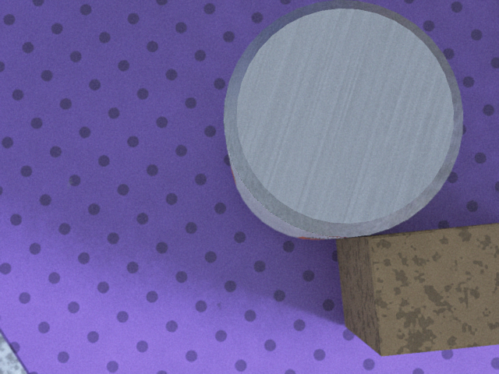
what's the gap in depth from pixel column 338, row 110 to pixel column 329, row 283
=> Approximately 105 mm
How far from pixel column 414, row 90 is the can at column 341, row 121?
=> Approximately 24 mm
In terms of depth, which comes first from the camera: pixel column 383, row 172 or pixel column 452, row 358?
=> Pixel column 383, row 172
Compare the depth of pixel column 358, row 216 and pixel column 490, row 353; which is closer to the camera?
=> Pixel column 358, row 216
